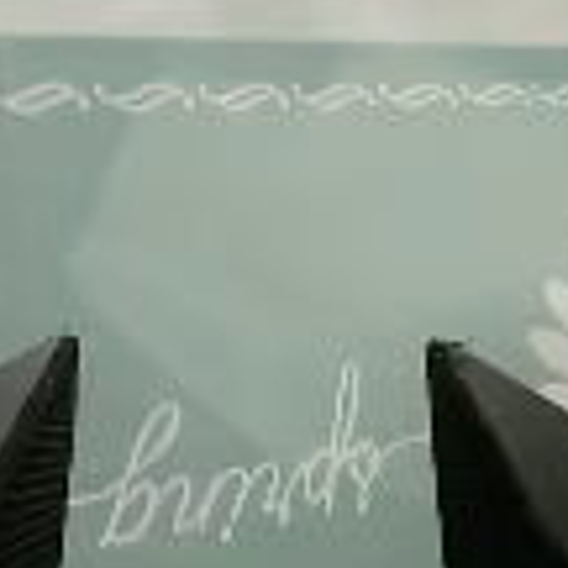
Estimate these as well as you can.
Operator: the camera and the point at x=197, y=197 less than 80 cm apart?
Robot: Yes.
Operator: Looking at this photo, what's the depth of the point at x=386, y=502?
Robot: 40.4 cm.
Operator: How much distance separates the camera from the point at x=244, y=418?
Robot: 38.4 cm.
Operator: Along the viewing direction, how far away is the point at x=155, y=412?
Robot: 36.9 cm.
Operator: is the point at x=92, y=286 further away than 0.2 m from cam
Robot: Yes.
